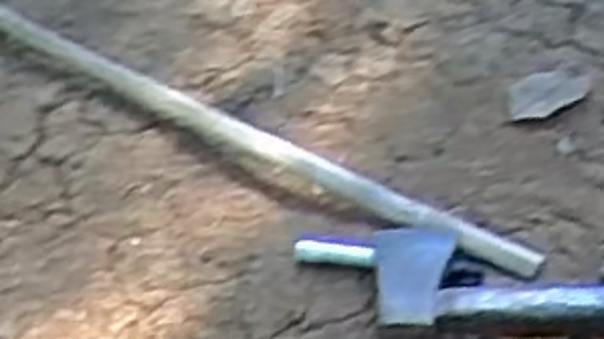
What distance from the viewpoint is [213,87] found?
42.32 inches

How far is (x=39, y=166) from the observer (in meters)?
1.00

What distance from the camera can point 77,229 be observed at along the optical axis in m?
0.94

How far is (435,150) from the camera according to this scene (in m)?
1.00

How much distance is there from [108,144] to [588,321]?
1.490 ft

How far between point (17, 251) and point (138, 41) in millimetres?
291

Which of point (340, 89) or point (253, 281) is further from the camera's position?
point (340, 89)

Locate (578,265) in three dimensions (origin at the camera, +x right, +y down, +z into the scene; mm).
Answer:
(212, 74, 883)

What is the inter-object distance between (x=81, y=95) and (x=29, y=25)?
5.43 inches

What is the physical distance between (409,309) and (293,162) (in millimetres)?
232

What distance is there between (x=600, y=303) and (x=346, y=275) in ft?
0.63

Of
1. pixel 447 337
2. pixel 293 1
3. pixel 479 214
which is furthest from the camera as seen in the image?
pixel 293 1

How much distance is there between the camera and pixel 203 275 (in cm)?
89.5

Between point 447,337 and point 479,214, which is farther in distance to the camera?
point 479,214

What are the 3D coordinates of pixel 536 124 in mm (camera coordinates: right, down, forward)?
(204, -39, 1008)

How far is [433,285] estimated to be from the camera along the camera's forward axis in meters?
0.83

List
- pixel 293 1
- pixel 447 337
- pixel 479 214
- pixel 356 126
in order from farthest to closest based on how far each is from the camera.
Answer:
1. pixel 293 1
2. pixel 356 126
3. pixel 479 214
4. pixel 447 337

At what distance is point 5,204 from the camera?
96.6 cm

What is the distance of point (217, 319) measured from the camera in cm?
85.6

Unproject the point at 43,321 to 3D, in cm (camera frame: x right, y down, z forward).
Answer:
(-20.0, 11.8, 86.7)

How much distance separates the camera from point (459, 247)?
88.1 centimetres

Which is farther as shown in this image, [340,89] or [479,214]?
[340,89]
